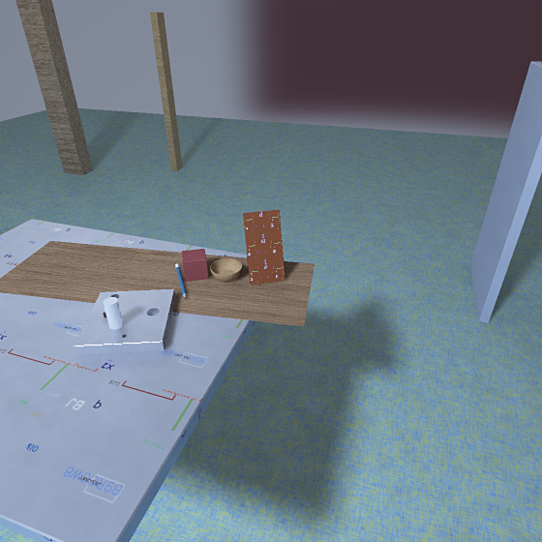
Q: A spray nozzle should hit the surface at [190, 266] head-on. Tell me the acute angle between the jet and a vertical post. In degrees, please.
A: 88
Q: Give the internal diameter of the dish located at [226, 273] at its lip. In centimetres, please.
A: 6.4
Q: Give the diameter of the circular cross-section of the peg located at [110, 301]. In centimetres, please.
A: 2.4
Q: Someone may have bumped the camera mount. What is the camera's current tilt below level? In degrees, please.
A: 32
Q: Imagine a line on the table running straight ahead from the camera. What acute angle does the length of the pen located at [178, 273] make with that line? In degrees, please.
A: 18
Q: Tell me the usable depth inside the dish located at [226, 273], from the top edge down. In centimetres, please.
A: 2.2
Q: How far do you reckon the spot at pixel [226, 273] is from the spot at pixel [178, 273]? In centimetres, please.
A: 10.4
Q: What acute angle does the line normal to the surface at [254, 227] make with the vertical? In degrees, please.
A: 69
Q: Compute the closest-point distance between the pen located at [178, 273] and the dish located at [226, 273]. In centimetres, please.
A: 6.2
